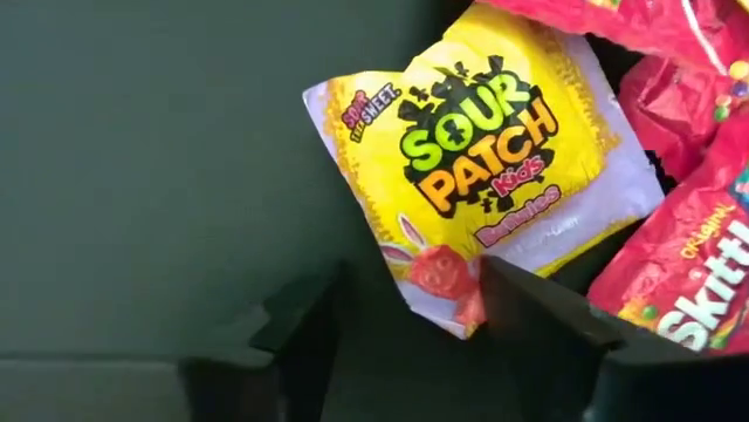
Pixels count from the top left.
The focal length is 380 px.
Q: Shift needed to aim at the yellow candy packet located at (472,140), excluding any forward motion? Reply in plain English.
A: You'd go 1.0 centimetres right and 4.3 centimetres up.
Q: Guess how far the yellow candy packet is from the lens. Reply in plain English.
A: It's roughly 8.1 centimetres from the lens.
